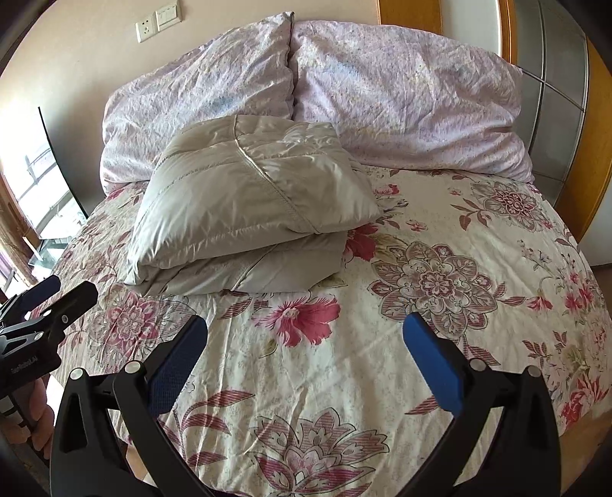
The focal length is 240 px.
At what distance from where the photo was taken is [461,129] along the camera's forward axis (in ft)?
1.131

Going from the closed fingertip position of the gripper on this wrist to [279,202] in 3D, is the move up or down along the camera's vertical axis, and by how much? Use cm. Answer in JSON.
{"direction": "up", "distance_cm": 7.8}

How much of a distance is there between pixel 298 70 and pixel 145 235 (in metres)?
0.428

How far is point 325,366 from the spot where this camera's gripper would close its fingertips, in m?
0.091

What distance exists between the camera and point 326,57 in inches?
13.55

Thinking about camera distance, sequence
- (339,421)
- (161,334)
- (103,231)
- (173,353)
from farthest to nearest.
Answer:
1. (103,231)
2. (161,334)
3. (339,421)
4. (173,353)

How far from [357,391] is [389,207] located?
0.254m

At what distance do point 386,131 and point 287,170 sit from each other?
0.285 m

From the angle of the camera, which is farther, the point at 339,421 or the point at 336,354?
the point at 336,354

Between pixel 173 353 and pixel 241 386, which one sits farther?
pixel 241 386

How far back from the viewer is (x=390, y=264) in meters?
0.260

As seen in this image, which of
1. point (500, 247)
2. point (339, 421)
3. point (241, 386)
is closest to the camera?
point (339, 421)

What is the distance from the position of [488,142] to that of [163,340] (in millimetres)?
633

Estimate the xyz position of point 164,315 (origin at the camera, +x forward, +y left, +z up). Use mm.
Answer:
(236, 168, -80)

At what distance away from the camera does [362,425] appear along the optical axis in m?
0.147

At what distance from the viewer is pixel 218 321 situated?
0.746 ft

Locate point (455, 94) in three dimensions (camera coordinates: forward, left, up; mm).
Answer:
(314, -291, 298)

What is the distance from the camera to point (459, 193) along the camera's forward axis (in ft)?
1.131

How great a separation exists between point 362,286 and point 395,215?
13.3 centimetres

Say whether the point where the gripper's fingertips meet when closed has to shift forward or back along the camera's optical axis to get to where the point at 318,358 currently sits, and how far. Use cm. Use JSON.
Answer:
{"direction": "forward", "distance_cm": 6.5}

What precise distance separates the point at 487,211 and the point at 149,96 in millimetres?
779

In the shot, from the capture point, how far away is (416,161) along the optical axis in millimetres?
398

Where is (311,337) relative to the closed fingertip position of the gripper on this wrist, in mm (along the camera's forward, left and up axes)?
(80, -4, -46)

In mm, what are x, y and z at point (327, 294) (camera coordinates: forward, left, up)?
(238, -23, -48)

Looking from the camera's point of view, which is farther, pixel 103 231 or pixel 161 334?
pixel 103 231

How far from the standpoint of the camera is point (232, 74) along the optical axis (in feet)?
1.238

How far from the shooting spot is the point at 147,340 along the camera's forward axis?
211mm
